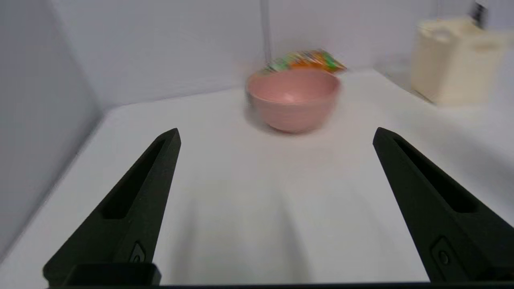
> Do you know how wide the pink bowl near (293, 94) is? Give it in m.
approximately 0.12 m
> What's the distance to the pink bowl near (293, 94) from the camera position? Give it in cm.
approximately 49 cm
